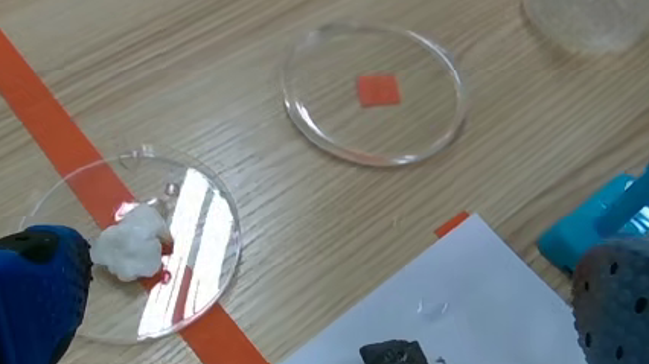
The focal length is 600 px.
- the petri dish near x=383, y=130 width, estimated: 3.6 inches
